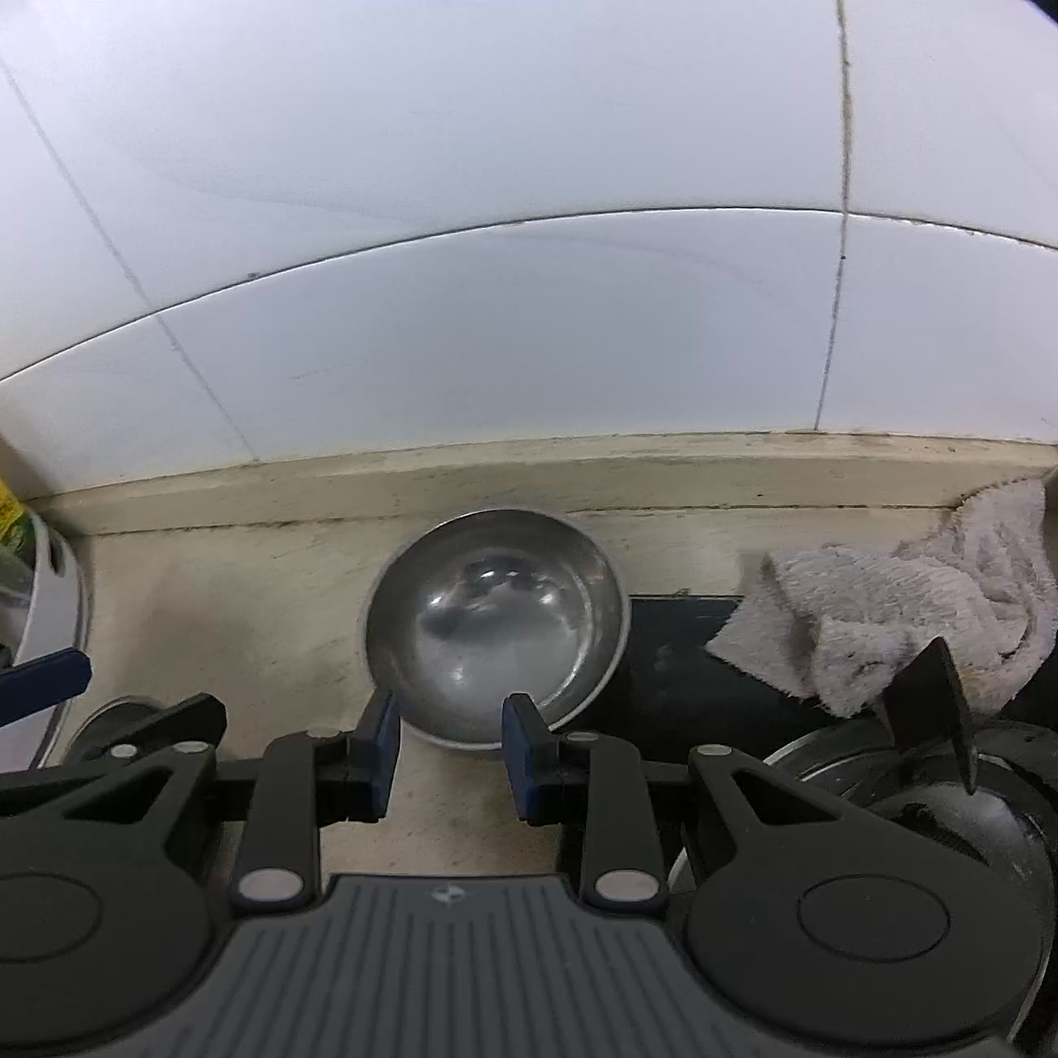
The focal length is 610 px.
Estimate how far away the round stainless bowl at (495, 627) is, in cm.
26.5
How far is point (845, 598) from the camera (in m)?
0.213
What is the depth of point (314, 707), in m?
0.316
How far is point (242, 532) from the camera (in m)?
0.410
